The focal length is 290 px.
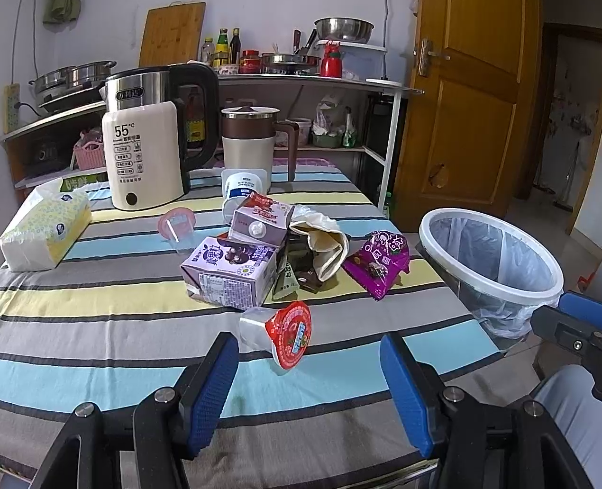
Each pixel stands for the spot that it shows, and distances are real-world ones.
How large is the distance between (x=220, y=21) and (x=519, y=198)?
297.6cm

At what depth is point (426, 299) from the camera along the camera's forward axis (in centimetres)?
26.3

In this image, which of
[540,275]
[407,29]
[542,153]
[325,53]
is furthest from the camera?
[542,153]

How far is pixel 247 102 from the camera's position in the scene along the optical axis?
1206mm

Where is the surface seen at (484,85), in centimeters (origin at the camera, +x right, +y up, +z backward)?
(88.8, 80.2, -106.2)

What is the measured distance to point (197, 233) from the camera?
1.145 feet

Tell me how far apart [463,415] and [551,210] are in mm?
3433

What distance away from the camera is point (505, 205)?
1445 mm

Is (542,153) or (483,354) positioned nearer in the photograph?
(483,354)

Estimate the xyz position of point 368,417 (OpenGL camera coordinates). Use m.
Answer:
(0.042, -0.109, -0.158)

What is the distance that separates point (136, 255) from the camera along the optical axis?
0.986 feet

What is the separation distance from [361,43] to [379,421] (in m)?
1.377

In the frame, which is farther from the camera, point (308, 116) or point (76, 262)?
point (308, 116)

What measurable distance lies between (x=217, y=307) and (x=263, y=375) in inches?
3.19

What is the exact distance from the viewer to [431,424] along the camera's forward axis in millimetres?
62

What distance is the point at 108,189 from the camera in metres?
0.482

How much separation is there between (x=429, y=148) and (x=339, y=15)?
0.832 meters

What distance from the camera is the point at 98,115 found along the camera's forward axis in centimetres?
95.6

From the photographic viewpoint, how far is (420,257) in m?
0.327

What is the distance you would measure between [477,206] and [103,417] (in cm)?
175.2

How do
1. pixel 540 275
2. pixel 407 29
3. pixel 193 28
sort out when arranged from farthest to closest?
pixel 407 29
pixel 193 28
pixel 540 275

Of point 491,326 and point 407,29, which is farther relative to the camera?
point 407,29

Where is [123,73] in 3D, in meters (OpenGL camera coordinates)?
(-0.258, 0.252, -0.311)
